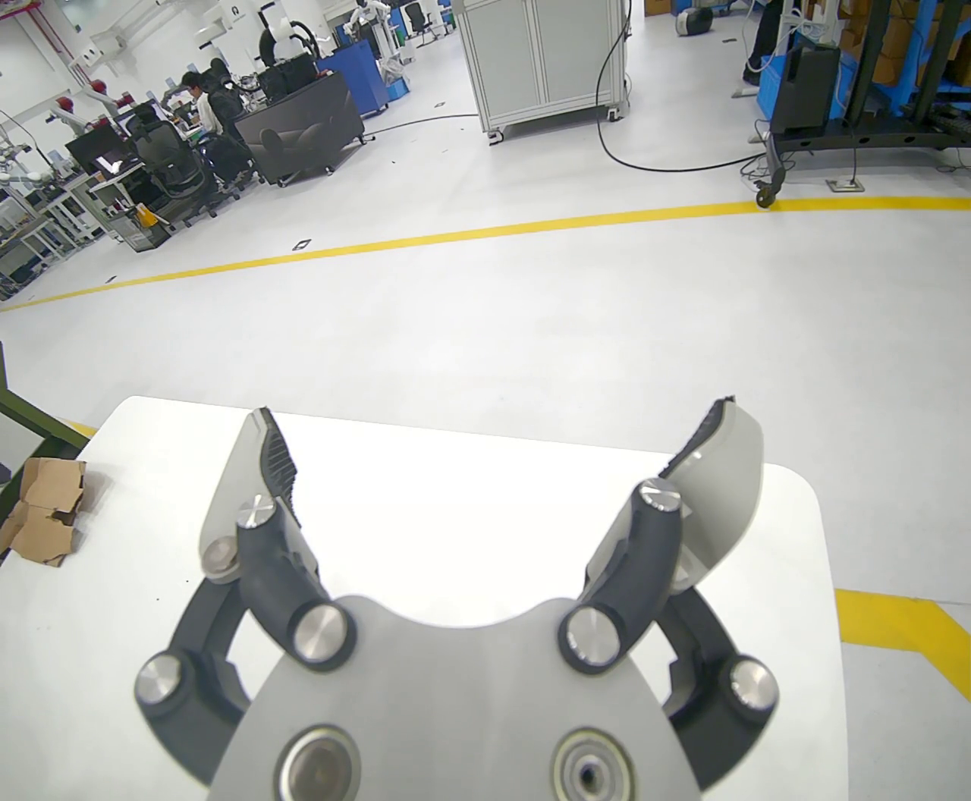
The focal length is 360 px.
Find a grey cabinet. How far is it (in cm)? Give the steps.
Pixel: (541, 57)
Endpoints: (469, 72), (625, 72)
Size in pixels = 625 − 469 = 156 px
Physical size ≈ 96.0 cm
Distance from the camera = focal length × physical size / size in pixels = 360 × 96.0 / 156 = 221.5 cm
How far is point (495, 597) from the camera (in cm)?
29.2
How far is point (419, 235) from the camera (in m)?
2.023
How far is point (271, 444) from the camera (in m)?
0.102
